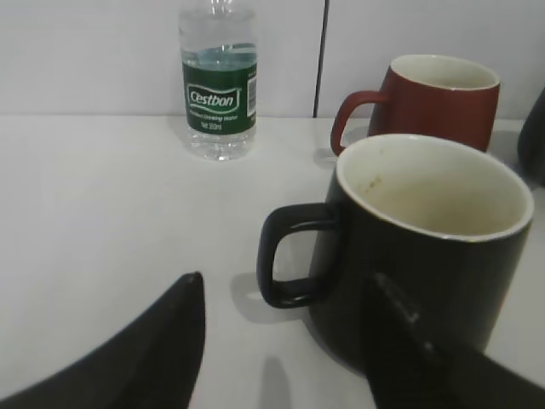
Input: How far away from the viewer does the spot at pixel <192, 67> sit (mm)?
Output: About 315 millimeters.
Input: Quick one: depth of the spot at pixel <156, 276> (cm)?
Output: About 24.2 centimeters.
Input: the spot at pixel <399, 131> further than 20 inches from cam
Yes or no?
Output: No.
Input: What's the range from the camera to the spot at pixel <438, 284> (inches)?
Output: About 6.3 inches.
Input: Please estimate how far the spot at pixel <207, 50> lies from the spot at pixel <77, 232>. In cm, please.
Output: About 15.5 centimeters.
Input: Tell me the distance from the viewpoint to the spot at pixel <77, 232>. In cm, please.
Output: About 27.2 centimeters.
